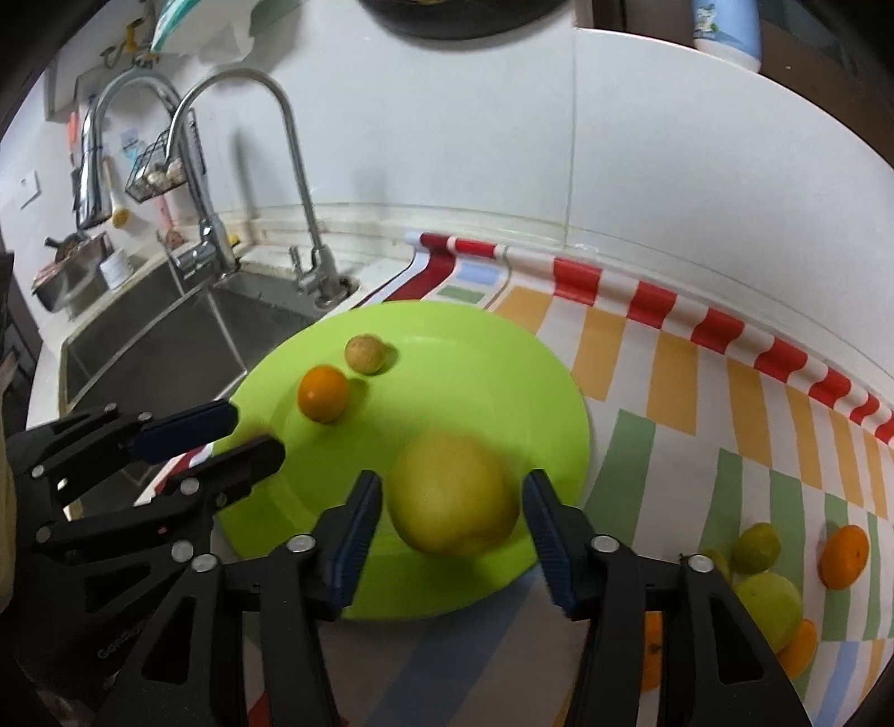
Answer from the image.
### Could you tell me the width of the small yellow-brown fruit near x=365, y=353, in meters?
It's about 0.027 meters across.

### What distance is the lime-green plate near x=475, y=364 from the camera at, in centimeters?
Somewhere near 22.7 centimeters.

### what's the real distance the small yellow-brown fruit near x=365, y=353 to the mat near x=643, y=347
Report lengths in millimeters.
Around 210 millimeters, point to point.

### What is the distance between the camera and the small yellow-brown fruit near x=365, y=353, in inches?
8.4 inches, roughly.

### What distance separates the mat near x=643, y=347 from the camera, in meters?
Around 0.244 meters.

